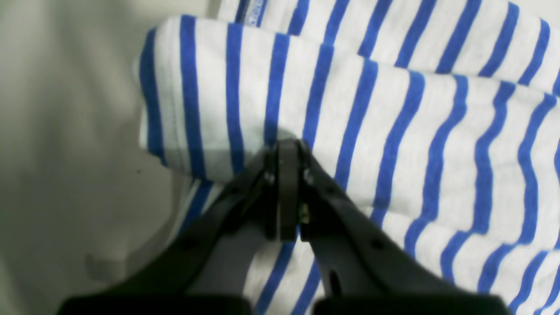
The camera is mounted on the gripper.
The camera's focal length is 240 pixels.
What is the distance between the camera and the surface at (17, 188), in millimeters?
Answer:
159 millimeters
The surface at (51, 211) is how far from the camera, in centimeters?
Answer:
15.4 centimeters
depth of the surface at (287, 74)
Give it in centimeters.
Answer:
12.2 centimeters
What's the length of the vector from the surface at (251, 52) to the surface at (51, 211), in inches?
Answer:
6.6 inches
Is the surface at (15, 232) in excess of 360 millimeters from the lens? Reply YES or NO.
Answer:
NO
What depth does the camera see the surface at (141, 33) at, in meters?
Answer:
0.131 meters
